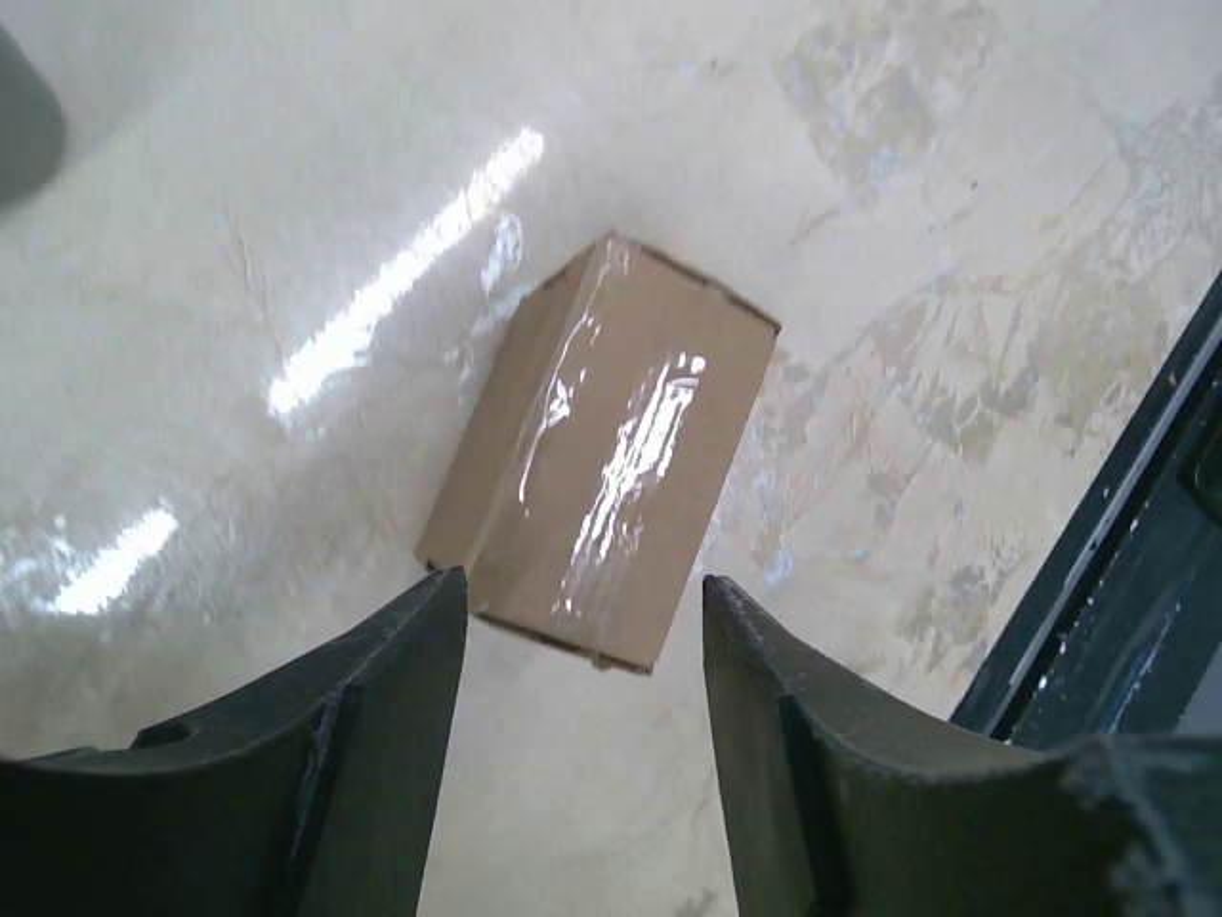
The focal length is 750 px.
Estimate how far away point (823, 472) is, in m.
0.36
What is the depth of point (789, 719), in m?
0.08
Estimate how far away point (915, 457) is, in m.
0.38
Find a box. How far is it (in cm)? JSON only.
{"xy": [575, 505], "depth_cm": 20.1}
